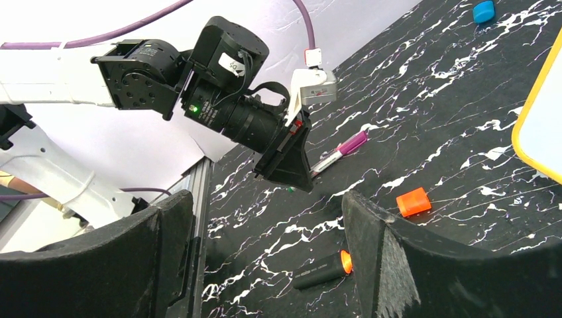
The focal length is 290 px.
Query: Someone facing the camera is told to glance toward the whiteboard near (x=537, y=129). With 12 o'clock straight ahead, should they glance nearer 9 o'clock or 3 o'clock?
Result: 9 o'clock
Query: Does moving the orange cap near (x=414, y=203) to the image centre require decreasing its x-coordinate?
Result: Yes
